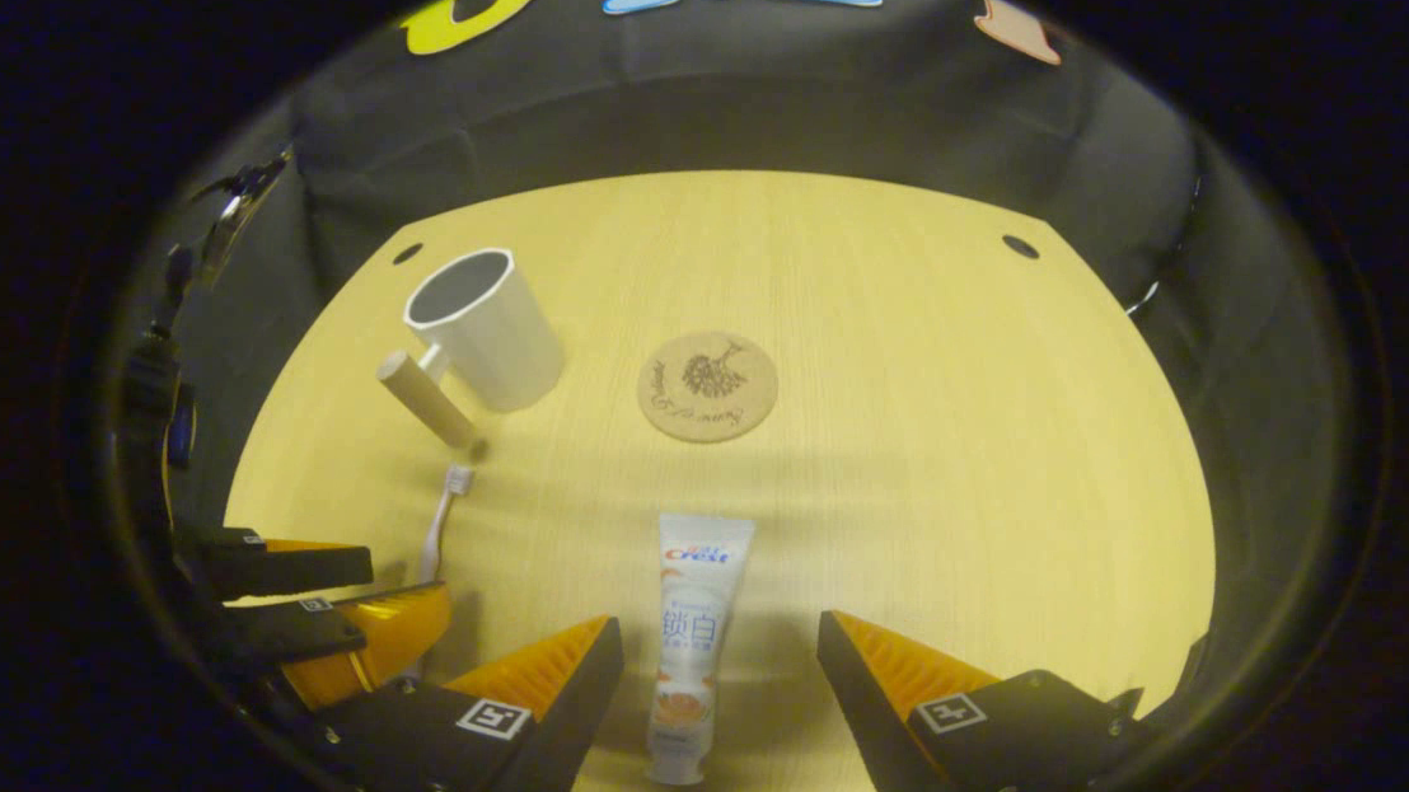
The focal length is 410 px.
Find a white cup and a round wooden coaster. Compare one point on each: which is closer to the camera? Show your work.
White cup: at (474, 318), depth ≈ 18.8 cm
Round wooden coaster: at (706, 388), depth ≈ 27.8 cm
Depths: 18.8 < 27.8
Closer: white cup
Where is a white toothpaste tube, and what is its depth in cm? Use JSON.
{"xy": [701, 540], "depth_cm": 21.1}
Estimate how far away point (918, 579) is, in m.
0.21
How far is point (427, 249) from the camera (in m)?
0.42
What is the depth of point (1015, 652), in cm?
17.3
